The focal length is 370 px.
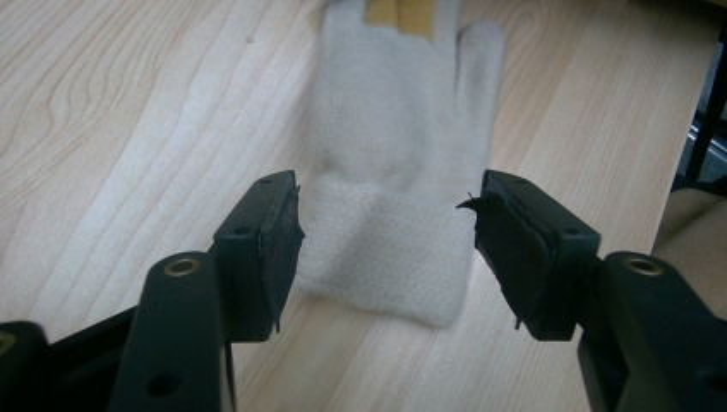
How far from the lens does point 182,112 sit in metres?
0.173

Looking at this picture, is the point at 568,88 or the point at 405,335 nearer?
the point at 405,335

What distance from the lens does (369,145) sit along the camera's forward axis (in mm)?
155

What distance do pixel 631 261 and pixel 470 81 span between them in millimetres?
140

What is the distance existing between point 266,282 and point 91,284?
4.49 inches

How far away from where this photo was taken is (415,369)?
0.160 meters

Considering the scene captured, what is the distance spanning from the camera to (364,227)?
0.154m

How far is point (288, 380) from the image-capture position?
0.151 meters

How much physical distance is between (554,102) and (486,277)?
11.1cm

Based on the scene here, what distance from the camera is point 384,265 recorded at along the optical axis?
0.153 meters

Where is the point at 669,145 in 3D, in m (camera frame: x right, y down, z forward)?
(0.178, -0.036, 0.215)

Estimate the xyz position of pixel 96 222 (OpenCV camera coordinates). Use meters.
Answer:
(-0.112, 0.007, 0.155)

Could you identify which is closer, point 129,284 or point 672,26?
point 129,284

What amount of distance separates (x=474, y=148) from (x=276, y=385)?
0.138 metres

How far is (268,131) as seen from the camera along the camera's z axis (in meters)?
0.178

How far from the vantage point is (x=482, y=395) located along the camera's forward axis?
16.1 centimetres

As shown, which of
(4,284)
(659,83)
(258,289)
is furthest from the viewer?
(659,83)

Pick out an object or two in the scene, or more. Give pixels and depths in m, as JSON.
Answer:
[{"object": "glove", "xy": [395, 129], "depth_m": 0.159}]
